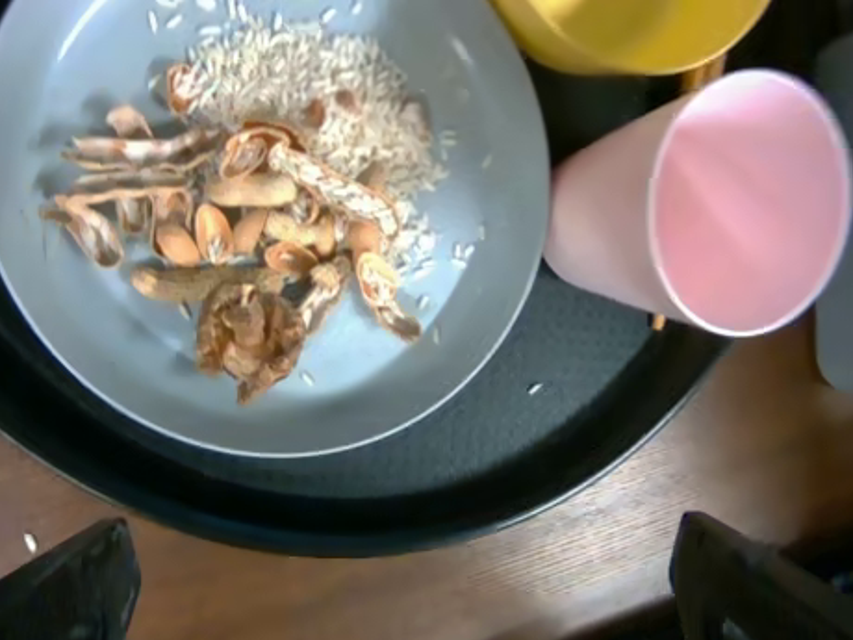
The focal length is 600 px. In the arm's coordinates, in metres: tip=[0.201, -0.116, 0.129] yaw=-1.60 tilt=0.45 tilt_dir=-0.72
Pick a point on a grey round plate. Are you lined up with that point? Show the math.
Grey round plate: pixel (369, 388)
Where the gripper would land: (299, 384)
Gap right in the picture ≈ 0.026 m
Gap up in the picture ≈ -0.003 m
Picture right, in the arm's axes = (cos(yaw), sin(yaw)) = (cos(-1.60), sin(-1.60)) = (-0.029, -1.000)
Picture up, in the arm's axes = (-sin(yaw), cos(yaw)) = (1.000, -0.029)
Move = gap right × picture right + gap up × picture up = 0.026 × (-0.029, -1.000) + (-0.003) × (1.000, -0.029) = (-0.004, -0.026) m
Target = tip + move = (0.201, -0.116) + (-0.004, -0.026) = (0.197, -0.142) m
Length of the move = √((-0.004)² + (-0.026)²) = 0.026 m
Lined up (within 0.02 m)? 0.026 ≥ 0.02, so no
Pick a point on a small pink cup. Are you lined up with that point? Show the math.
Small pink cup: pixel (742, 195)
Where the gripper would land: (299, 384)
Gap right in the picture ≈ 0.153 m
Gap up in the picture ≈ 0.070 m
Picture right, in the arm's axes = (cos(yaw), sin(yaw)) = (cos(-1.60), sin(-1.60)) = (-0.029, -1.000)
Picture up, in the arm's axes = (-sin(yaw), cos(yaw)) = (1.000, -0.029)
Move = gap right × picture right + gap up × picture up = 0.153 × (-0.029, -1.000) + 0.070 × (1.000, -0.029) = (0.066, -0.155) m
Target = tip + move = (0.201, -0.116) + (0.066, -0.155) = (0.267, -0.271) m
Length of the move = √(0.066² + (-0.155)²) = 0.168 m
Lined up (within 0.02 m)? 0.168 ≥ 0.02, so no
